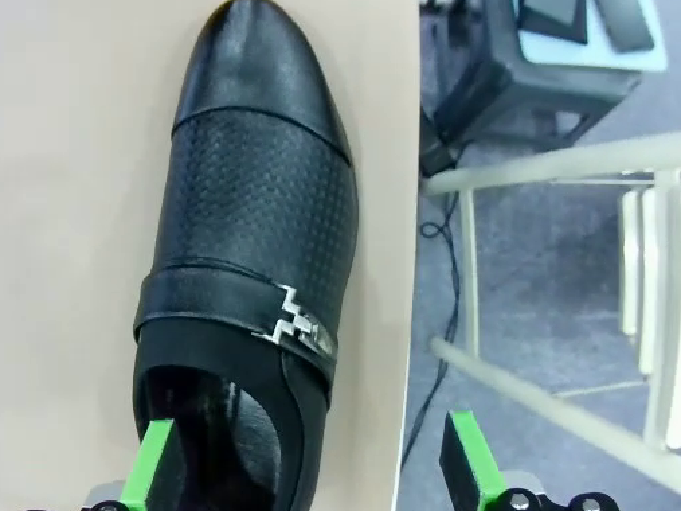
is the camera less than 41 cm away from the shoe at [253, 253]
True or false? True.
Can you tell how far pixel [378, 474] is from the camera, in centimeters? Estimated at 26.4 cm.
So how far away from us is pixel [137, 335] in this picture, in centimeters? That's 17.8 cm.
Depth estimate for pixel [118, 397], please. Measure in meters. Depth: 0.274 m.
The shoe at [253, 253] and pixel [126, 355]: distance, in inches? 5.5 in
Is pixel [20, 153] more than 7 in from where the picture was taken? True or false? True.
